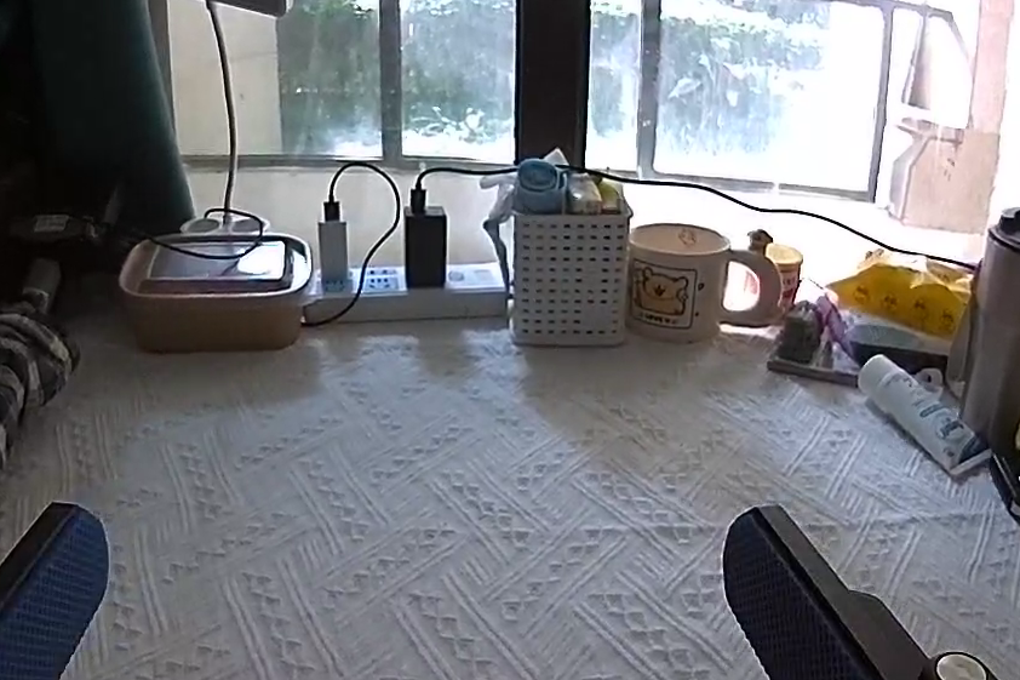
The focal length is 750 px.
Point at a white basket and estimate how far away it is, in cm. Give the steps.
Position in the image: (574, 260)
Edge pixels: (511, 277), (626, 277)
Apparent size = 626 - 511 = 115 px
Physical size: about 9.6 cm
Depth = focal length * physical size / apparent size = 750 * 9.6 / 115 = 62.6 cm
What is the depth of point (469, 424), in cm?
51.8
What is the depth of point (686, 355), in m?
0.599
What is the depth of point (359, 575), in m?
0.380
